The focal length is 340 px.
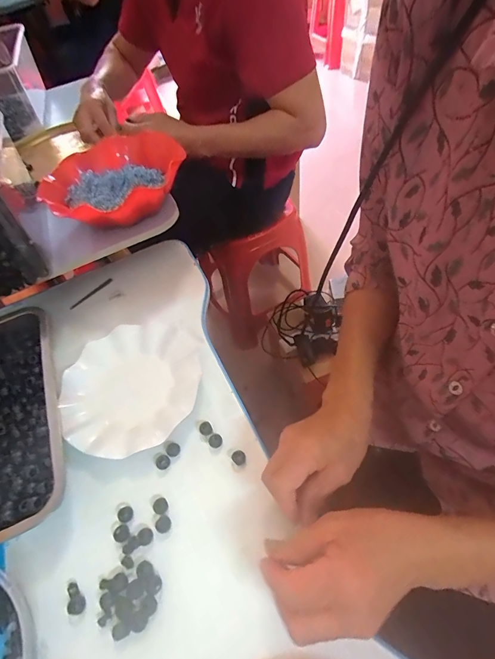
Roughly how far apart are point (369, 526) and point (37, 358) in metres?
0.438

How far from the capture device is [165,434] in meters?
0.402

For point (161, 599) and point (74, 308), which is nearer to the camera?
point (161, 599)

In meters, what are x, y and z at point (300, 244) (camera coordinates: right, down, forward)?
(0.165, -0.262, 1.056)

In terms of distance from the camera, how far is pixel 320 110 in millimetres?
636

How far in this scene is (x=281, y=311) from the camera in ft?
2.955

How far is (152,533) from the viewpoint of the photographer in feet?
1.170

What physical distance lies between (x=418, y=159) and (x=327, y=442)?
0.813ft

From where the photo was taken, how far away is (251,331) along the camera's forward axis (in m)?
1.232

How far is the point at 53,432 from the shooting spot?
15.27 inches

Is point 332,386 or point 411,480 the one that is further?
point 411,480

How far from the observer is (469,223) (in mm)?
243

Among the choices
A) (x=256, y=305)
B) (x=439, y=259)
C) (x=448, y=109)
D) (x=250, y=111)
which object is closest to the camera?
(x=448, y=109)

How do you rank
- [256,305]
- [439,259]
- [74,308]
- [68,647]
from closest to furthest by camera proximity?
[439,259]
[68,647]
[74,308]
[256,305]

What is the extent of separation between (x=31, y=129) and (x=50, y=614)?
3.062 feet

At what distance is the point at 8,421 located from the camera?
0.428 metres

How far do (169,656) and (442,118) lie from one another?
0.482m

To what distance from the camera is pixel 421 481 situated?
592 mm

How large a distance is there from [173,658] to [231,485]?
148mm

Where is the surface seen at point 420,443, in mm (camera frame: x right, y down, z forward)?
(192, 126, 380)

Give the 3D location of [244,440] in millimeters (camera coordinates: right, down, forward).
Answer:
(-4, 130, 402)

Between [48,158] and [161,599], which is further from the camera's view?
[48,158]

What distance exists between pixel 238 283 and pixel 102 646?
31.63 inches
